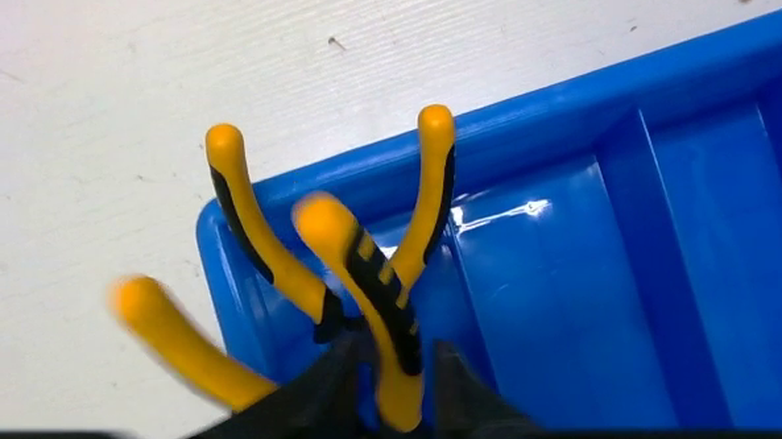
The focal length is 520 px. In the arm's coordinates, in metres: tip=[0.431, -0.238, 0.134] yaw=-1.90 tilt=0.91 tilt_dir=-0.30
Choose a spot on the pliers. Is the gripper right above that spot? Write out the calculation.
Pliers: at (376, 289)
Spot straight below the gripper: (393, 351)
Error right in the picture ~ -0.003 m
Error up in the picture ~ 0.017 m
Picture right, in the arm's axes = (cos(yaw), sin(yaw)) = (cos(-1.90), sin(-1.90)) = (-0.323, -0.946)
Picture up, in the arm's axes = (-sin(yaw), cos(yaw)) = (0.946, -0.323)
Move = error right * picture right + error up * picture up = -0.003 * (-0.323, -0.946) + 0.017 * (0.946, -0.323) = (0.017, -0.003) m
Goal = tip + move = (0.431, -0.238) + (0.017, -0.003) = (0.448, -0.241) m
Distance to move = sqrt(0.017**2 + (-0.003)**2) = 0.017 m
Lined up (within 0.02 m)? 0.017 < 0.02, so yes
